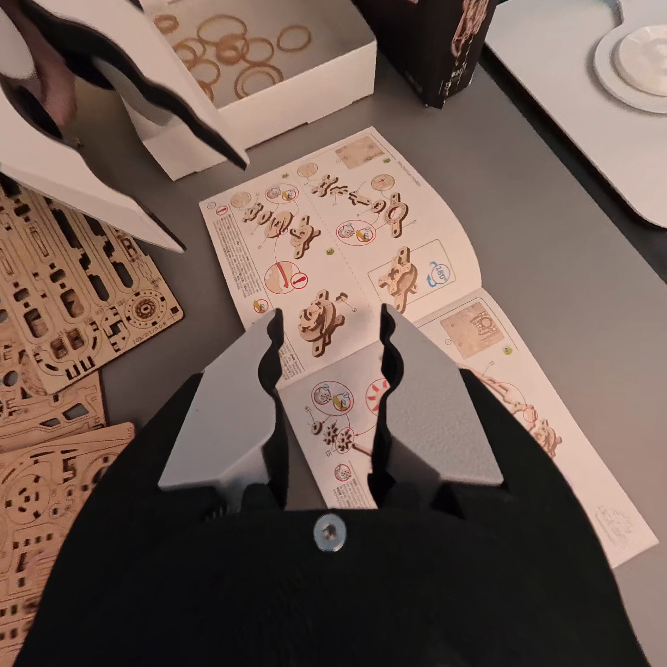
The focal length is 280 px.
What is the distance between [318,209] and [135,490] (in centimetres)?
18.3

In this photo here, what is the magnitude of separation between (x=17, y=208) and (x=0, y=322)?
0.079 m

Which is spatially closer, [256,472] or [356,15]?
[256,472]

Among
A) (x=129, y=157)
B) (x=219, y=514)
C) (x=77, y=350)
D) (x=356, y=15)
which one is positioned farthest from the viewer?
(x=129, y=157)

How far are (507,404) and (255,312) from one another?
0.157 metres

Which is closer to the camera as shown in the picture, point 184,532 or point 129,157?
point 184,532

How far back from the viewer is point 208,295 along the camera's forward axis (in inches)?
7.42

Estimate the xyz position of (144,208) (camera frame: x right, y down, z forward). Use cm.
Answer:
(-8.6, -5.7, 12.9)

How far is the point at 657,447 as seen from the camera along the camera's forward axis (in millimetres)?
151

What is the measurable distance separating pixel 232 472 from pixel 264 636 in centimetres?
3.0

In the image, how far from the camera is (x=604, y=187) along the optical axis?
7.51 inches

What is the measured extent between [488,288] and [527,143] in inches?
4.57

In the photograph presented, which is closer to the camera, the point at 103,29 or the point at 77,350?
the point at 103,29

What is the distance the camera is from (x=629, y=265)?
0.176m

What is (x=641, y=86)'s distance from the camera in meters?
0.194

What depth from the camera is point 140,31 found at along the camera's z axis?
0.392 ft

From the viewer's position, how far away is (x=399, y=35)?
20.1 centimetres

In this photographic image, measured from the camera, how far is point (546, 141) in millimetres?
201

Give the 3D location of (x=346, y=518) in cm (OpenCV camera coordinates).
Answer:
(0.2, 3.4, 5.2)

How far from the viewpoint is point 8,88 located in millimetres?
109

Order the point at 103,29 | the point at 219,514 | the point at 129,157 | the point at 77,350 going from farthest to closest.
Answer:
the point at 129,157, the point at 77,350, the point at 103,29, the point at 219,514

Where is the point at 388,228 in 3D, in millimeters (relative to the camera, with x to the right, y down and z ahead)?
(35, -68, 182)

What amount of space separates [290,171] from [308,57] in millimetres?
110
